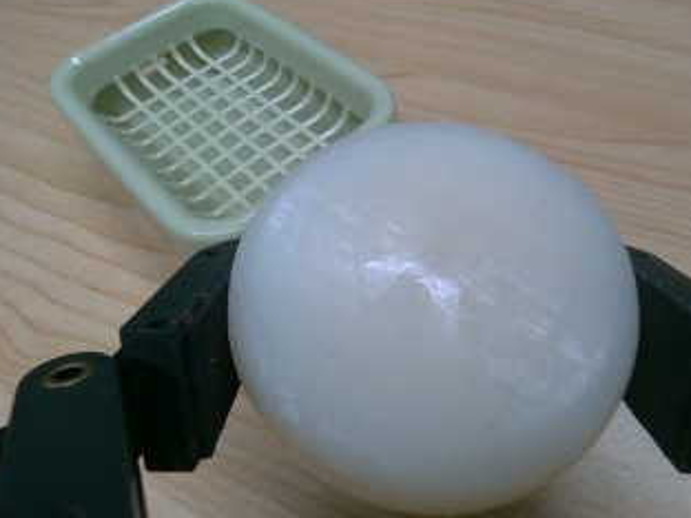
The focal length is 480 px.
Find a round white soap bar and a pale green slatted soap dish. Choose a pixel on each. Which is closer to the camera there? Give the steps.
Round white soap bar: at (435, 315), depth: about 6.8 cm
Pale green slatted soap dish: at (207, 96), depth: about 19.5 cm
Compare the depths: 6.8 < 19.5
Closer to the camera: round white soap bar
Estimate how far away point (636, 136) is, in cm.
18.2
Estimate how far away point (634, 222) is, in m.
0.16
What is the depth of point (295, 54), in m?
0.18
